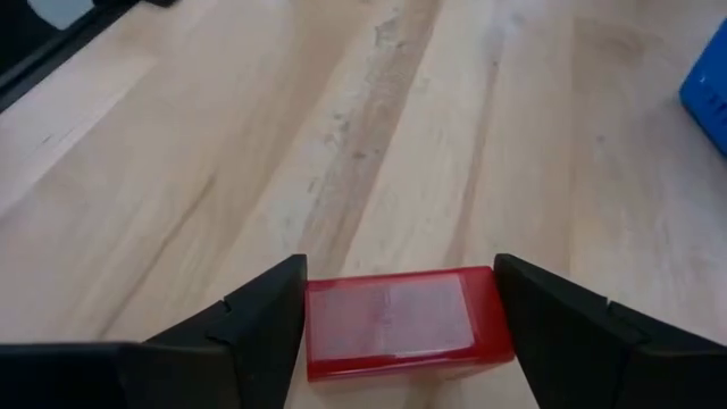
- how far away is the red block near [403, 324] from the camera in this shot
- 0.093 meters
- Estimate the distance between the camera and the spot at pixel [205, 86].
- 0.154 meters
- Who is nearer to the camera, the spot at pixel [318, 299] or the spot at pixel [387, 132]?
- the spot at pixel [318, 299]
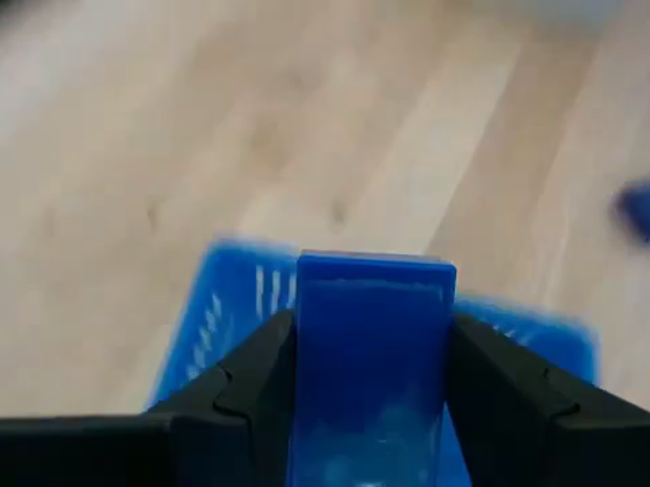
- how far away is the small blue block near [377, 344] from the camera in this shot
- 0.093 meters
- Estimate the distance between the camera and the spot at pixel [573, 245].
- 0.270 meters
- Who is nearer to the camera, the spot at pixel [451, 392] or the spot at pixel [515, 103]?
- the spot at pixel [451, 392]
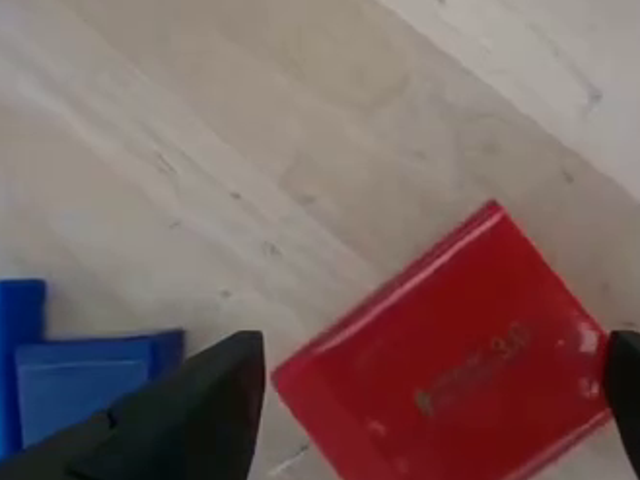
- how far away is the spot at pixel [248, 245] from the camera in this shot
- 0.145 meters
- Estimate the distance between the camera and the red charger near [442, 377].
- 0.105 meters
- Who is nearer to the camera, the spot at pixel [639, 348] or the spot at pixel [172, 109]?
- the spot at pixel [639, 348]
